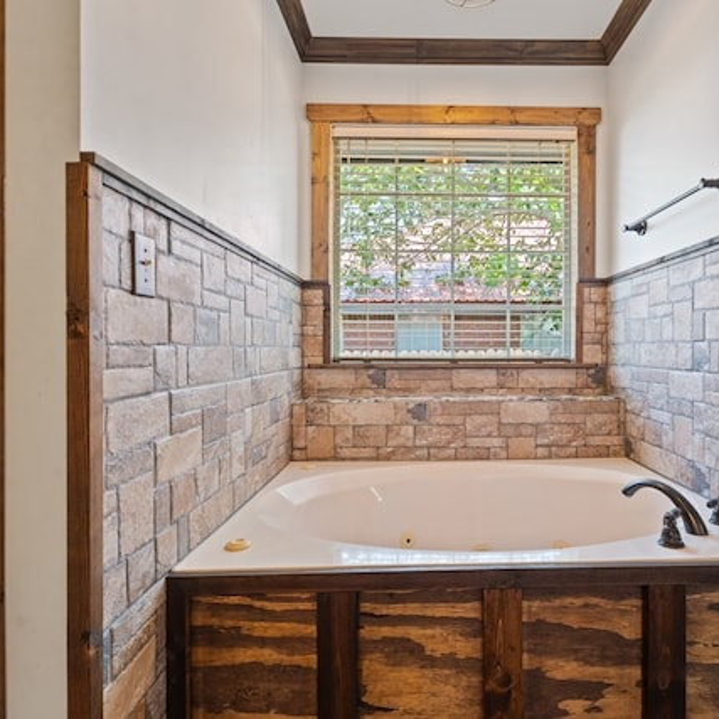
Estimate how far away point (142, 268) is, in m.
1.061
